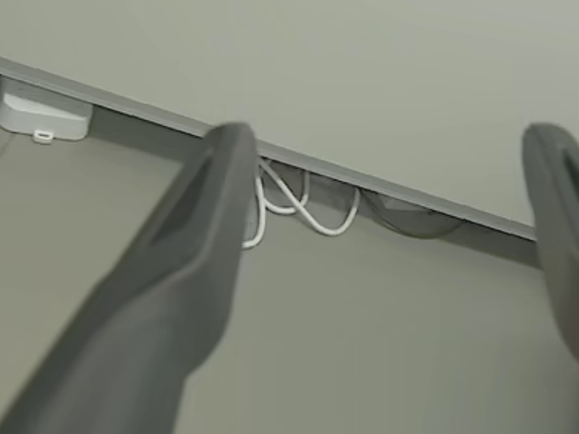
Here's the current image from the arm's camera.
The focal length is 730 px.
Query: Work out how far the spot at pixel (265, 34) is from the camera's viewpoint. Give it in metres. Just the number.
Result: 0.743
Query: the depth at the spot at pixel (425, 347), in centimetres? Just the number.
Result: 81.7
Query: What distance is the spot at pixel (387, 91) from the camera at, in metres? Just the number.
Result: 0.783
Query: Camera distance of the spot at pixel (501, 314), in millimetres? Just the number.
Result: 898
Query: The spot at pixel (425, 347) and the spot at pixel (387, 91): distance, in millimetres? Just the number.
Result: 285
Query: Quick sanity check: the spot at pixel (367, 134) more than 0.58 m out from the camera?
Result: Yes.
